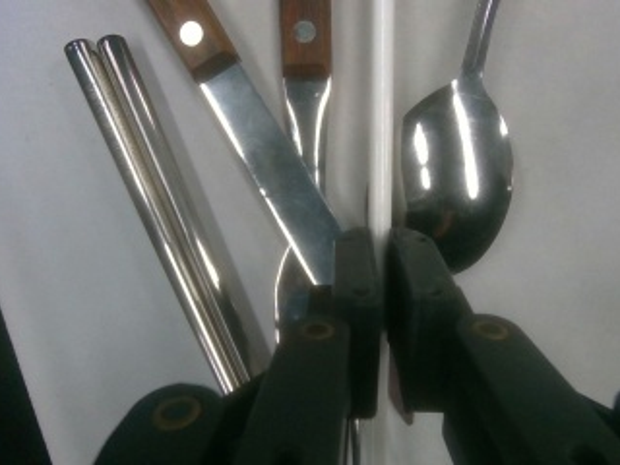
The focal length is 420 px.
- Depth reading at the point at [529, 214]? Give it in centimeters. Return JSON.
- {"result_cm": 11.7}
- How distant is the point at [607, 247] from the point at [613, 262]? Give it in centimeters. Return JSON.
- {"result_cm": 0.5}
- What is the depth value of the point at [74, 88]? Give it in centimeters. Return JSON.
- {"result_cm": 12.2}
